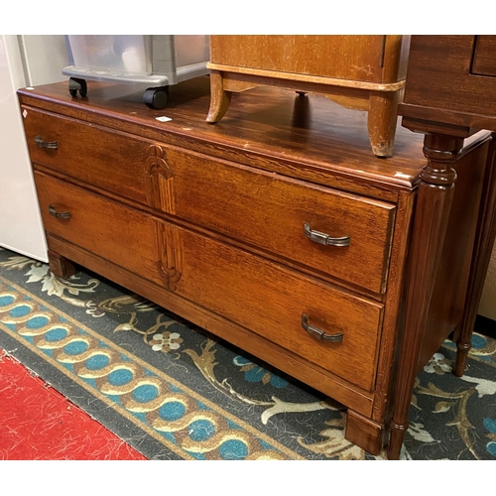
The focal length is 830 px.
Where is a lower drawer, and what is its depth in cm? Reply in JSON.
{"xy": [225, 280], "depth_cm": 209.5}
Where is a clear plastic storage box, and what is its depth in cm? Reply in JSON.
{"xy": [136, 62], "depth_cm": 219.1}
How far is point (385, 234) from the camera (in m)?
1.731
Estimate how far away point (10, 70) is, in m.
2.409
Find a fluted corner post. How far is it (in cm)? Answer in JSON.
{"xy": [424, 271], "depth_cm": 172.9}
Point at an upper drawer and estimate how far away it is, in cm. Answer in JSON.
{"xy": [227, 199], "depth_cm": 198.1}
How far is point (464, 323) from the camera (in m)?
2.157
